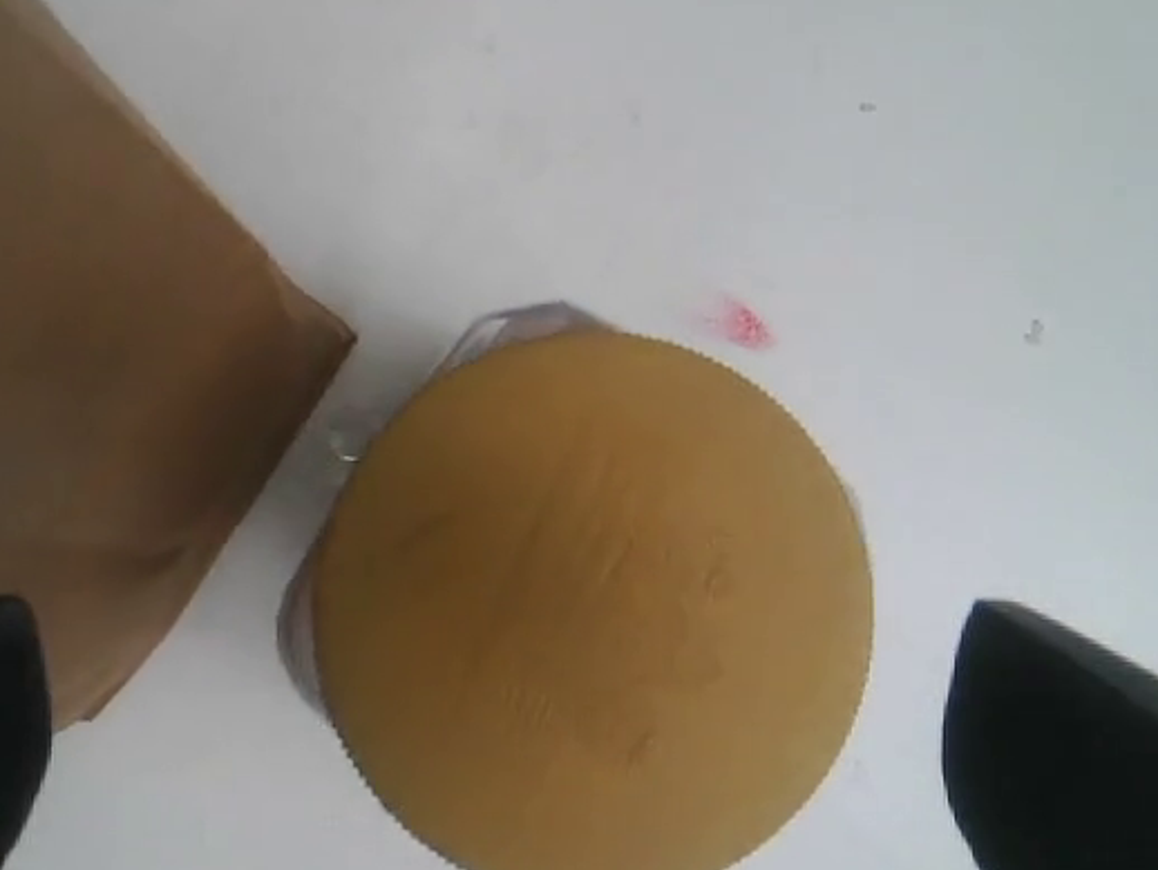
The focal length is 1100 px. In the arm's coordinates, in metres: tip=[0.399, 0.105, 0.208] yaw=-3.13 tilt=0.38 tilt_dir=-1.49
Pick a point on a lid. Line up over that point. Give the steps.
Lid: at (595, 609)
Spot straight below the gripper: (492, 642)
Gap right in the image ~ 0.017 m
Gap up in the image ~ 0.006 m
Image right, in the arm's axes = (cos(yaw), sin(yaw)) = (cos(-3.13), sin(-3.13)) = (-1.000, -0.012)
Image up, in the arm's axes = (-sin(yaw), cos(yaw)) = (0.012, -1.000)
Move = gap right * image right + gap up * image up = 0.017 * (-1.000, -0.012) + 0.006 * (0.012, -1.000) = (-0.017, -0.006) m
New position = tip + move = (0.399, 0.105) + (-0.017, -0.006) = (0.382, 0.099) m
Length of the move = sqrt((-0.017)**2 + (-0.006)**2) = 0.018 m
Lined up before the move (within 0.02 m)? 0.018 < 0.02, so yes
